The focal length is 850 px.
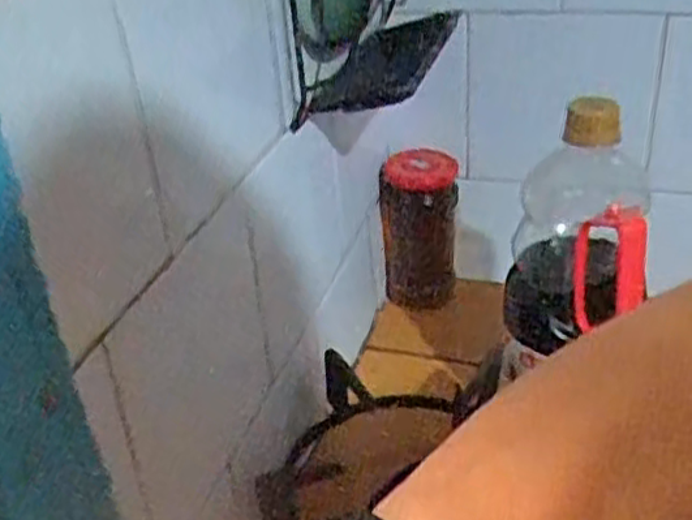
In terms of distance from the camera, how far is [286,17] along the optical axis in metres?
0.504

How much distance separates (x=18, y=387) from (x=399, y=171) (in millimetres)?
483

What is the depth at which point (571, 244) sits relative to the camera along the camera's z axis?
1.985 feet

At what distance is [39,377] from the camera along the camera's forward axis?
0.321m

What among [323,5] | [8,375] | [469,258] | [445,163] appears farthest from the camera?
[469,258]

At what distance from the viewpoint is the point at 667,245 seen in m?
0.883

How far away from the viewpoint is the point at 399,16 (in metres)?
0.756

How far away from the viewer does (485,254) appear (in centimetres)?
84.0

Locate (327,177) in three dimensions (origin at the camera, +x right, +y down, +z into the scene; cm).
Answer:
(-1.4, -6.1, 63.0)

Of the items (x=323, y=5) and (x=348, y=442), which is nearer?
(x=323, y=5)

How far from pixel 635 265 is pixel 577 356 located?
40.2 centimetres

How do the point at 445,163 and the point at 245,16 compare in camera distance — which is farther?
the point at 445,163

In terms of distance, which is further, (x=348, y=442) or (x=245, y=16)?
(x=348, y=442)

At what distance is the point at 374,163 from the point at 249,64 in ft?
0.746

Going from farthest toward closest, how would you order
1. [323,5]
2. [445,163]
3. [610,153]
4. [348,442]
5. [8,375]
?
1. [445,163]
2. [348,442]
3. [610,153]
4. [323,5]
5. [8,375]

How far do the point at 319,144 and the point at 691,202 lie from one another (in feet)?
1.301

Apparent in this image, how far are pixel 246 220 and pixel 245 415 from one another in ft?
0.430

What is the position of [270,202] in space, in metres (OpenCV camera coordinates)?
(-0.049, -0.038, 0.553)

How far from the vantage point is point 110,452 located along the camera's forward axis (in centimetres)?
37.3

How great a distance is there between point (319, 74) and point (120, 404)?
0.274 meters

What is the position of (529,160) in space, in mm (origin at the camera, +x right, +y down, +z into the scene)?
(174, -94, 807)

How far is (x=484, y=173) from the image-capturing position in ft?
2.719

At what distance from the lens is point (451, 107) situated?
31.18 inches
